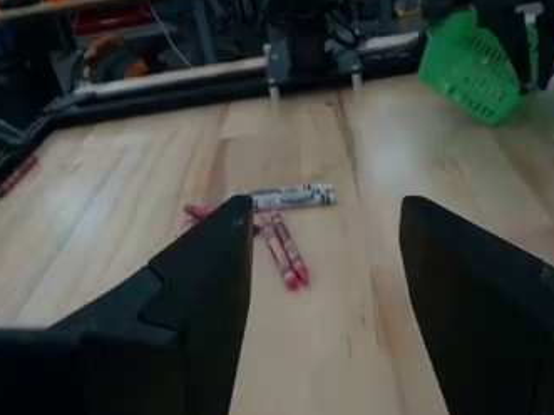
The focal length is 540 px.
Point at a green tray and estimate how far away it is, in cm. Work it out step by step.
Position in the image: (464, 71)
Opposite edges: (430, 30), (511, 110)
Size in the image = sqrt((511 - 430)^2 + (110 - 30)^2) = 114 px
Physical size: about 10.8 cm
Depth = focal length * physical size / size in the image = 540 * 10.8 / 114 = 51.2 cm
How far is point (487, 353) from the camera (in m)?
0.07
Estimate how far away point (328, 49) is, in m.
0.71
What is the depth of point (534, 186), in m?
0.42
